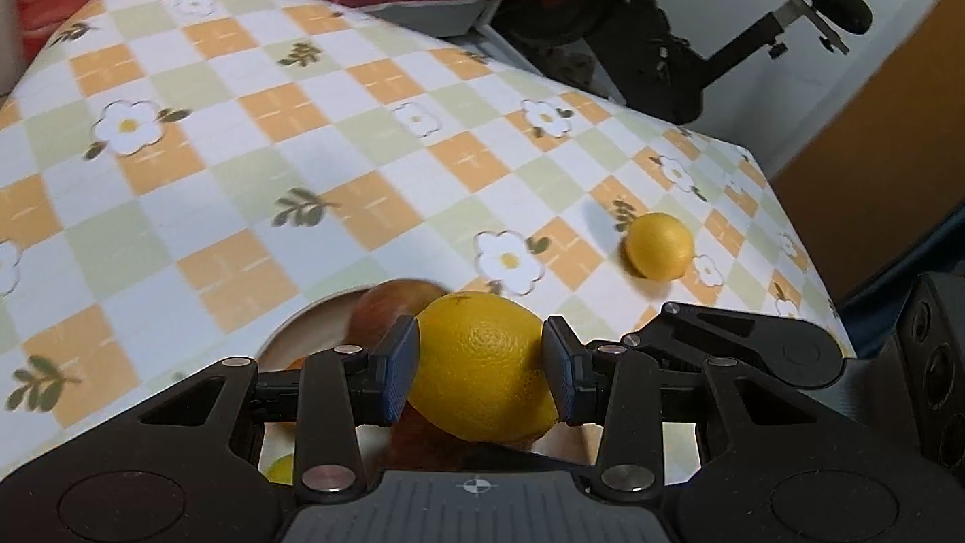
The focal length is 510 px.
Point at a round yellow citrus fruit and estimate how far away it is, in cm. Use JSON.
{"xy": [479, 385], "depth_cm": 14.5}
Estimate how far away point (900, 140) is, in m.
0.719
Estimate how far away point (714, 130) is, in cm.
150.7
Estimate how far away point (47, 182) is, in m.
0.235
